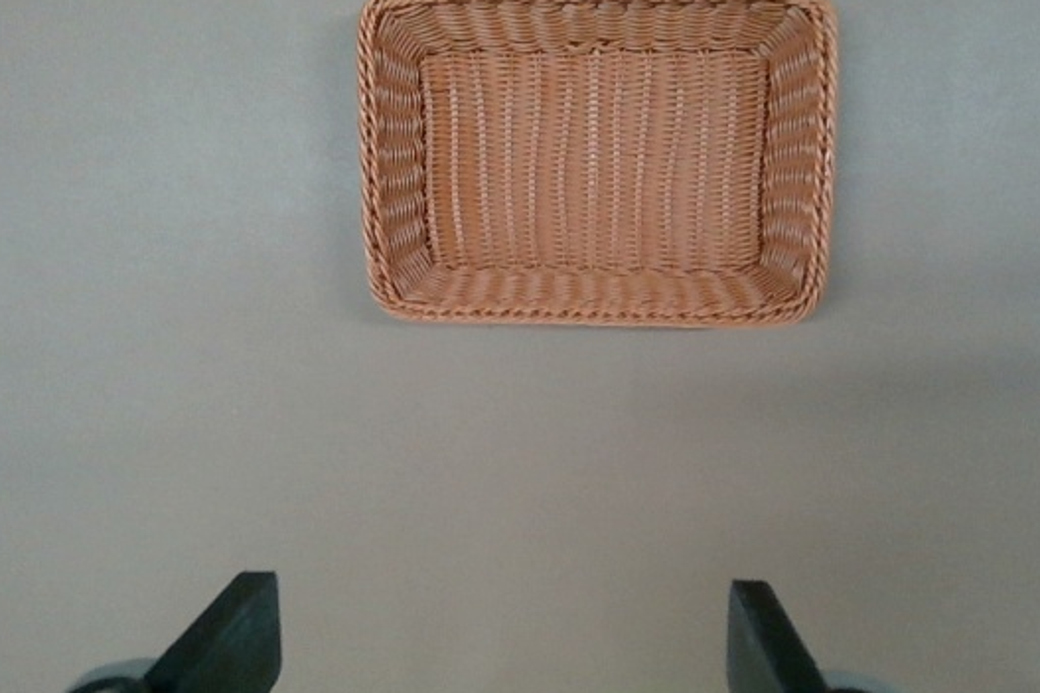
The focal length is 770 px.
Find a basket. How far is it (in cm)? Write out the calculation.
Position in the image: (593, 151)
Edges: (363, 151), (832, 155)
Size in pixels = √((832 - 363)² + (155 - 151)²) = 469 px
Real size ≈ 34.0 cm
Depth = focal length × real size / size in pixels = 770 × 34.0 / 469 = 55.8 cm
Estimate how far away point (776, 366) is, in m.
0.641
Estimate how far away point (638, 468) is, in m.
0.660
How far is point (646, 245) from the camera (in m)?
0.623
